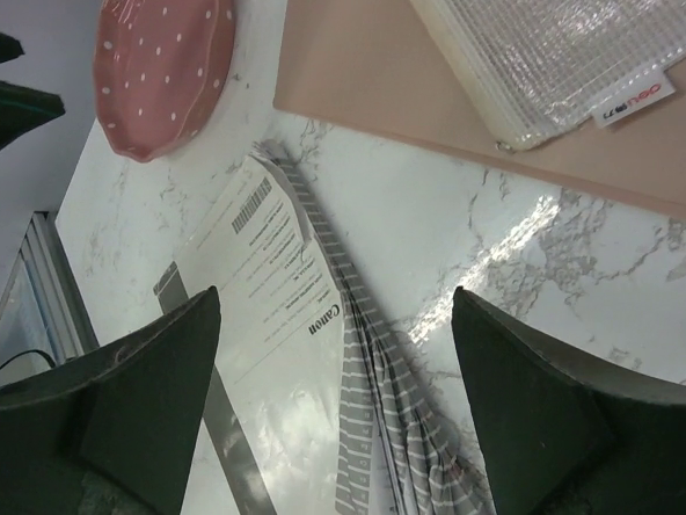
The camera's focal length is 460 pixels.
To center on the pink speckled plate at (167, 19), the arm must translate left.
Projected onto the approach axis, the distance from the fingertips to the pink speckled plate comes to 0.302 metres.
